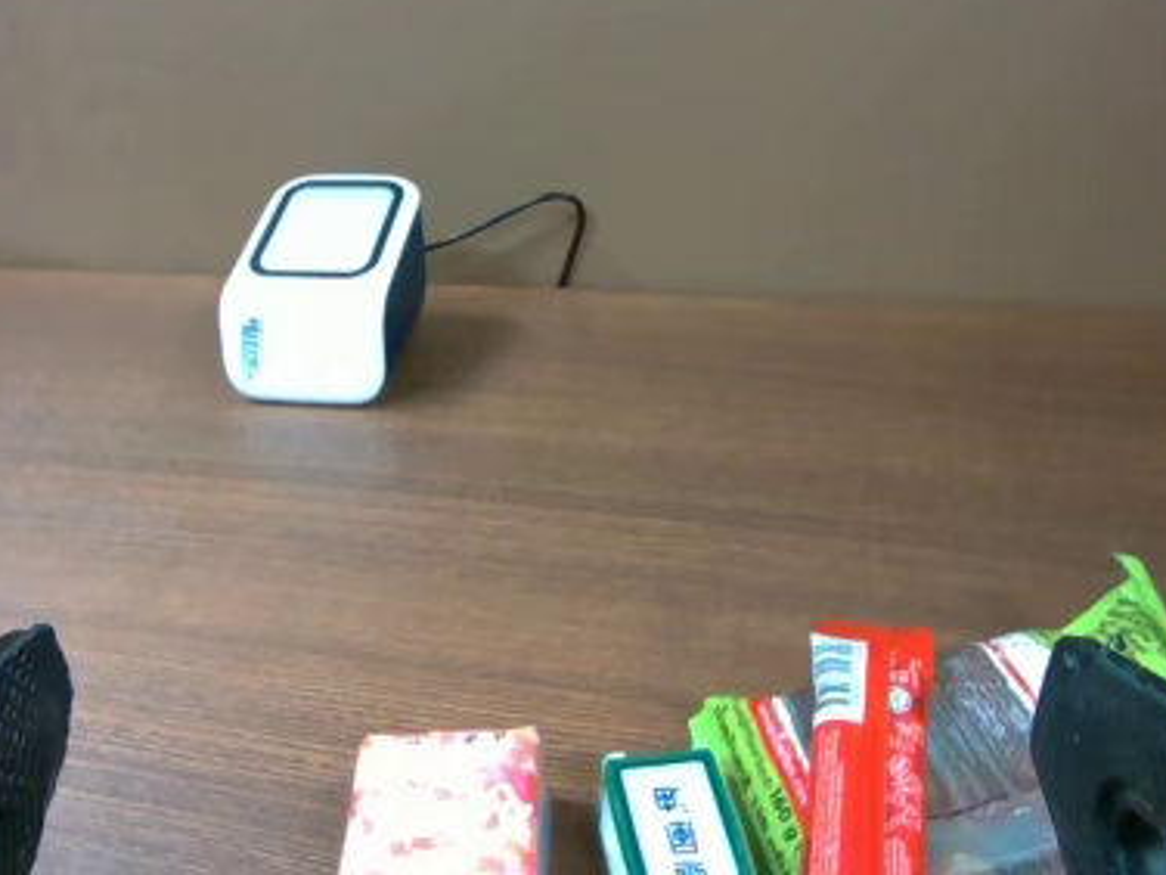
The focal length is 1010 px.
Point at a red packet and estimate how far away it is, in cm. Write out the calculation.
Position in the image: (866, 659)
Edges: (815, 747), (927, 752)
Size in pixels = √((927 − 815)² + (752 − 747)²) = 112 px
Actual size ≈ 2.9 cm
Distance from the camera = focal length × actual size / size in pixels = 1010 × 2.9 / 112 = 26.2 cm
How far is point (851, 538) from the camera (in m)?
0.41
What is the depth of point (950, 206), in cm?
58.1
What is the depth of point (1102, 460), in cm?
44.6
